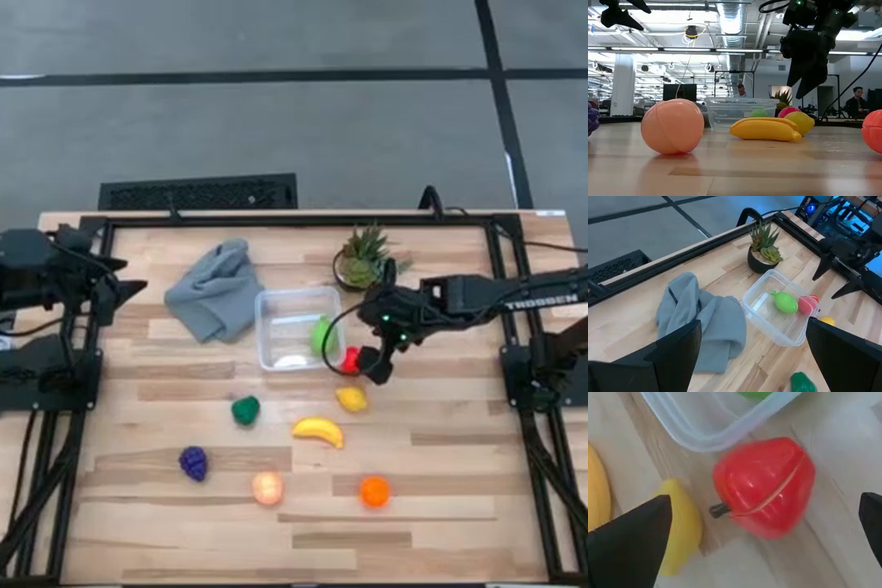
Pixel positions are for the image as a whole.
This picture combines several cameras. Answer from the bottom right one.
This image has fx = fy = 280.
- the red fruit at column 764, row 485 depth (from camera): 15.4cm
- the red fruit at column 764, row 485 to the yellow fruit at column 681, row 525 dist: 6.3cm
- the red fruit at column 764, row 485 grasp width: 5.7cm
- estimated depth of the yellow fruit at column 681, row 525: 17.9cm
